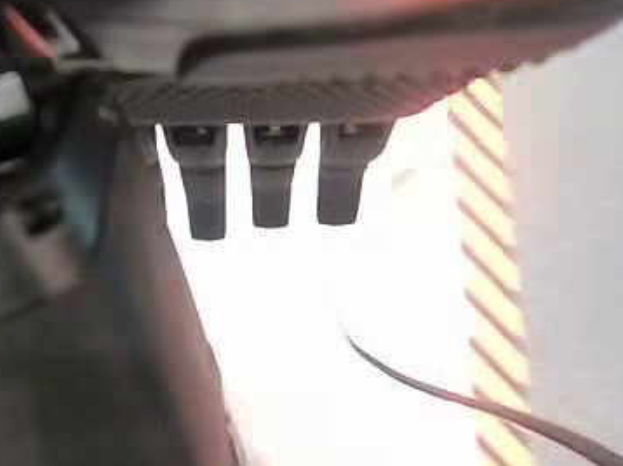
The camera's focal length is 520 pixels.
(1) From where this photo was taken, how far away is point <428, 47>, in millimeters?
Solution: 57mm
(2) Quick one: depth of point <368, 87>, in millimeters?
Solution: 67mm
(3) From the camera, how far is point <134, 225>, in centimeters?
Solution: 6.0cm
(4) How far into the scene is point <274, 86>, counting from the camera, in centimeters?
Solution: 6.6cm
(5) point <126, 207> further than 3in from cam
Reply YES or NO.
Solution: NO
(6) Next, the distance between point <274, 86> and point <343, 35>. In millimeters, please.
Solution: 15mm
